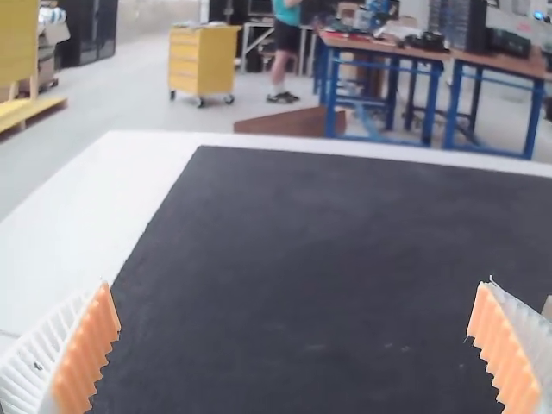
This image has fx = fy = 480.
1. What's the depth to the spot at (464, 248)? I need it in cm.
62.2 cm
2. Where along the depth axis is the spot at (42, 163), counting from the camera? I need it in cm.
300.6 cm
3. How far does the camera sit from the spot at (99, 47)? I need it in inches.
288.0 in
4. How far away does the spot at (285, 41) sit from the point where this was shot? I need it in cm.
491.5 cm
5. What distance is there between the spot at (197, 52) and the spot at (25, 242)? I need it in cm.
441.8 cm
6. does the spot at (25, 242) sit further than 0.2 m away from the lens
Yes
